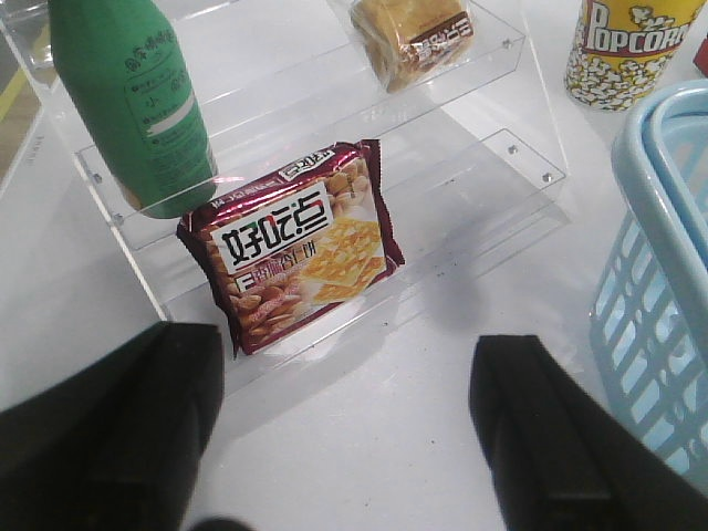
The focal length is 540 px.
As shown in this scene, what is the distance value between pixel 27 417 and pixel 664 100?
1.091 ft

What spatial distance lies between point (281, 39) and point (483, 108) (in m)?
0.277

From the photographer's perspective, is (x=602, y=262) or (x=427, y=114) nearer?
(x=602, y=262)

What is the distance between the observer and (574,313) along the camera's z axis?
0.434 metres

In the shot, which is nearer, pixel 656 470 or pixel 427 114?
pixel 656 470

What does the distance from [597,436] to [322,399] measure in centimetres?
33.7

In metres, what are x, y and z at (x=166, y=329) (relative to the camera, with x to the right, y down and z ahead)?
(-0.037, 0.018, 0.108)

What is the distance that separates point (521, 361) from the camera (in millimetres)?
100

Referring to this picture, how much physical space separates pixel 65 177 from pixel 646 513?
1.905 ft

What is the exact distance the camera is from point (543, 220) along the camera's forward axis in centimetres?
49.4

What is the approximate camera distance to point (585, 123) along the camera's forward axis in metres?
0.575

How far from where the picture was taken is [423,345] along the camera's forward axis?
422 mm

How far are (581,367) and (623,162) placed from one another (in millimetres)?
183

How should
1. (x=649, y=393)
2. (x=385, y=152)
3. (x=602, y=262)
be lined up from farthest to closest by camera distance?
(x=385, y=152) > (x=602, y=262) > (x=649, y=393)

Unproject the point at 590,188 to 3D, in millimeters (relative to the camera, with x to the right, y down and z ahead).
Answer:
(223, -50, 518)

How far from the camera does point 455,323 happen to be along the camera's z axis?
0.433 meters

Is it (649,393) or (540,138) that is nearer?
(649,393)

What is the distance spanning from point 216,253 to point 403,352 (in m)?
0.166

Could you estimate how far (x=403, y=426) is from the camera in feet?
1.263

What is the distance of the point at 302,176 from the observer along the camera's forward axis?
36.1 centimetres

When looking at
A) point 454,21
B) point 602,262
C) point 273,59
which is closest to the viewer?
point 454,21

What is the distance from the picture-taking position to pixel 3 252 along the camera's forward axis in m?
0.486

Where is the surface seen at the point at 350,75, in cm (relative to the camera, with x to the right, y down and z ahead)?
(-0.6, -19.2, 63.3)
